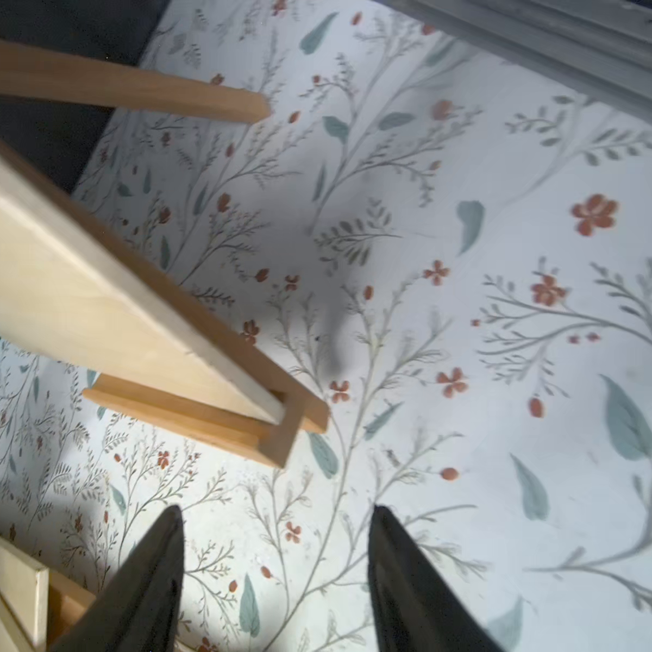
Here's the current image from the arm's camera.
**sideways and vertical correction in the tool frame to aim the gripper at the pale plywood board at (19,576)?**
left: 21.3 centimeters / down: 21.7 centimeters

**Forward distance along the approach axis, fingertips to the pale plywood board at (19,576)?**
11.4 centimeters

